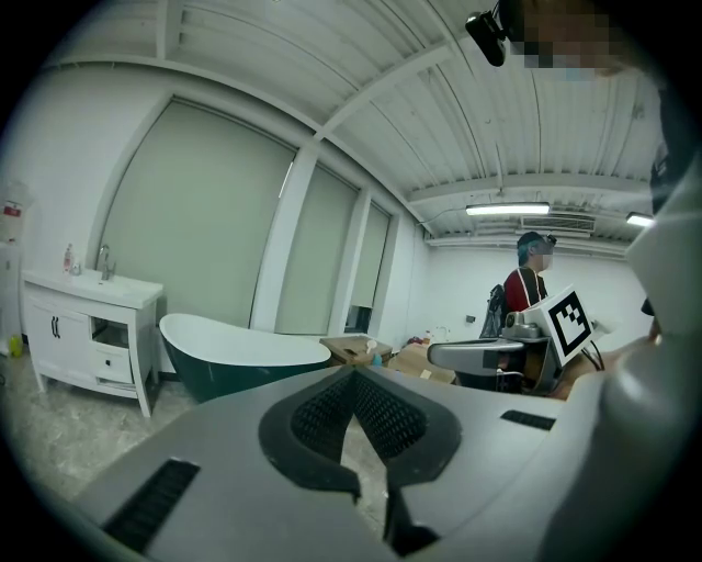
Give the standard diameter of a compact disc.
A standard compact disc is 12 centimetres across.
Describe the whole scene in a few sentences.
A fisheye view shows a bright white room with tall windows covered by pale blinds, a sink cabinet and a freestanding bathtub. Dark gripper fingers and a grey device body fill the foreground. On the right, a person in a cap stands near another grey device with a black-and-white marker, and part of a second person is visible closer to the camera.
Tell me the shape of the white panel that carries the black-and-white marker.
It is square and appears tilted.
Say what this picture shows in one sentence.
It shows a gripper's wide-angle view of an indoor room with bathroom fixtures, cardboard boxes and people working nearby.
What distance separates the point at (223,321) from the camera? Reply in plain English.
The point at (223,321) appears at a camera distance of 1.31 m.
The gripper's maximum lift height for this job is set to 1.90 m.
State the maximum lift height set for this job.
1.90 m
